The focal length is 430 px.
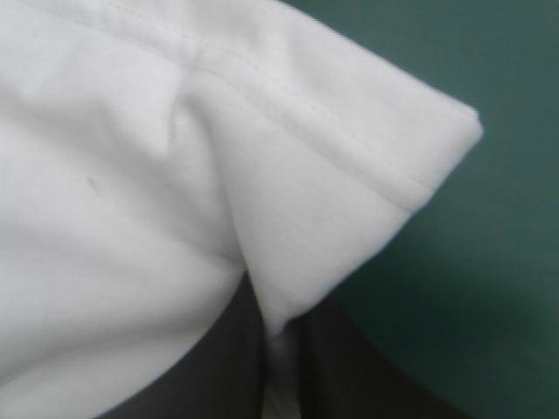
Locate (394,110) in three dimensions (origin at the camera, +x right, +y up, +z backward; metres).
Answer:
(0.029, 0.020, -0.109)

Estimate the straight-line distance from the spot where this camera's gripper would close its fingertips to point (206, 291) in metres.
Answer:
0.022

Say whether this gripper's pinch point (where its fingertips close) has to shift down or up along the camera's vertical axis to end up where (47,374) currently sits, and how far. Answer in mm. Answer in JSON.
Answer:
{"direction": "down", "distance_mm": 23}

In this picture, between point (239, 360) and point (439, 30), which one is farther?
point (439, 30)

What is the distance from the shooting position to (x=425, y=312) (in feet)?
0.386

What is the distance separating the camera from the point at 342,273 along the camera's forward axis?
0.106 metres

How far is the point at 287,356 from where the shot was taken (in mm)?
105

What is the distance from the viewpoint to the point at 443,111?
0.110 meters

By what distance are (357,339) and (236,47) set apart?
8.0 cm

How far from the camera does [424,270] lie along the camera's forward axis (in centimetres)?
11.7

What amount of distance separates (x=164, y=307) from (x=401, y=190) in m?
0.073

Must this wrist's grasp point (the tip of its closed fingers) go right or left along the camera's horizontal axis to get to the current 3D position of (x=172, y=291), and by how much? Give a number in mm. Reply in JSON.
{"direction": "left", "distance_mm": 31}

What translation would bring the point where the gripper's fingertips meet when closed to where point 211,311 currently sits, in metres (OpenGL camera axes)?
(-0.020, -0.003, -0.002)

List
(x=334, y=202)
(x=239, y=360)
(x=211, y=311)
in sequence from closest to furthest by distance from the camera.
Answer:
(x=239, y=360) < (x=334, y=202) < (x=211, y=311)

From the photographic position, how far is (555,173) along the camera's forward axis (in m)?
0.110

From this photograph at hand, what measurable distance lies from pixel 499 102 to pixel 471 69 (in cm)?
1.1

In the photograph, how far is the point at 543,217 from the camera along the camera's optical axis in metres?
0.111

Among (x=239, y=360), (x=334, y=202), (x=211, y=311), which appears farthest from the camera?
(x=211, y=311)

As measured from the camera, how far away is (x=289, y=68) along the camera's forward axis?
0.113 m

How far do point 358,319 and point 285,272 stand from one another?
0.032 m

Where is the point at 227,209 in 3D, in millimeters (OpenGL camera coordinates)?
(-14, -5, -118)

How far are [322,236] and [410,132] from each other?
3.4 cm

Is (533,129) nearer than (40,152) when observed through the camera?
Yes

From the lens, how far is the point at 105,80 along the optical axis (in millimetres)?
126

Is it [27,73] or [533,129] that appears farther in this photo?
[27,73]

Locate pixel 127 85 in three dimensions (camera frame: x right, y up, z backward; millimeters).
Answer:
(-44, 30, -125)

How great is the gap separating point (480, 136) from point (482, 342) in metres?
0.055
